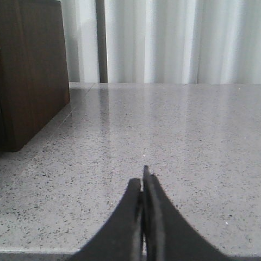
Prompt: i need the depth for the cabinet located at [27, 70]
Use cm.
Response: It's about 40.0 cm away.

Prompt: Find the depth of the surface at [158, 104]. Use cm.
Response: Around 59.5 cm.

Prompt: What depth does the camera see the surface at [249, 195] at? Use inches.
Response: 11.3 in or so.

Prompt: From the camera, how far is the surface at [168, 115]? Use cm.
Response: Around 52.4 cm.

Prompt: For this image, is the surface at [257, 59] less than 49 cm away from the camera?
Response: no

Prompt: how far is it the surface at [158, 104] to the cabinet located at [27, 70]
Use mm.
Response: It comes to 291 mm.

